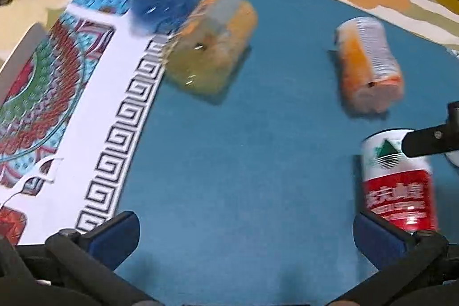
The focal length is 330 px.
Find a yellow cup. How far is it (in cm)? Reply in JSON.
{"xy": [210, 43], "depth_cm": 24.6}
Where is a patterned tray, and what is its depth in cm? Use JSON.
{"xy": [29, 119], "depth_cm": 23.5}
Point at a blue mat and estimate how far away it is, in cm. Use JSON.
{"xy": [244, 150], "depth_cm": 27.7}
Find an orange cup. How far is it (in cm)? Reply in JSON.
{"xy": [371, 63], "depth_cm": 28.5}
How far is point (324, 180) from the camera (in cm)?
28.3
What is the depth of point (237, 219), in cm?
25.1
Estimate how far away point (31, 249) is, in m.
0.08
